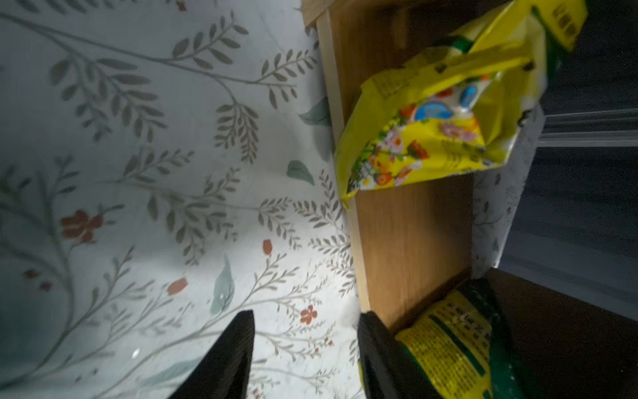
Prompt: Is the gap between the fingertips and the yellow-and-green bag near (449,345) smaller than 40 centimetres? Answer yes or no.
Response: Yes.

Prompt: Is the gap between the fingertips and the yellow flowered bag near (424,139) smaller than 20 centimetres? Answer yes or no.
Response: Yes.

